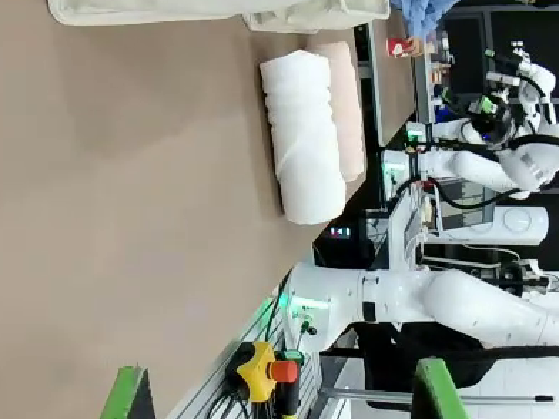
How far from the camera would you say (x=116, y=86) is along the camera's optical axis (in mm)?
363

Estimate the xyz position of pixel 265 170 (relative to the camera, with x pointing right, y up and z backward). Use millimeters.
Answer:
(-16, 47, -619)

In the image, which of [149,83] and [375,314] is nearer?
[149,83]

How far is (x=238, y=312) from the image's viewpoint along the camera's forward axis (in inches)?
21.42

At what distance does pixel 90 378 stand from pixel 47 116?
0.579 ft

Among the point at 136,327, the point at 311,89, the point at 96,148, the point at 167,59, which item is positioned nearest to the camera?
the point at 96,148

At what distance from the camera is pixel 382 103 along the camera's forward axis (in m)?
2.078

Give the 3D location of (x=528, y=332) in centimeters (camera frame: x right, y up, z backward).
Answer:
(48.6, -23.5, -90.8)

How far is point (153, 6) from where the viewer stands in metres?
0.313

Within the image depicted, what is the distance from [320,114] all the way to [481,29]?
4.084m

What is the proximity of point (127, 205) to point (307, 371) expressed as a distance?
879mm

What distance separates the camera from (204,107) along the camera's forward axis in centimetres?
48.7

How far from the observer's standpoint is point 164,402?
408 mm

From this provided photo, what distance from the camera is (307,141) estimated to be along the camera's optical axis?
1.977 ft

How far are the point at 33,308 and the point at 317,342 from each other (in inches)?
33.91

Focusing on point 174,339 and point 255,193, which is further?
point 255,193

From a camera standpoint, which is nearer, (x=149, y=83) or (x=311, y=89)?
(x=149, y=83)

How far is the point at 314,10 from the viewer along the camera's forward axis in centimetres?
55.9

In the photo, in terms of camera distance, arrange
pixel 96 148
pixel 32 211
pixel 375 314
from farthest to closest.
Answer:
pixel 375 314
pixel 96 148
pixel 32 211

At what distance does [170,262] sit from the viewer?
1.396ft

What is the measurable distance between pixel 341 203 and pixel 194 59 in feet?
0.891

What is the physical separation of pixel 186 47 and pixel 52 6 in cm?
17.3

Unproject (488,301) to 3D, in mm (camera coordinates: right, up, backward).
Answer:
(402, -173, -928)
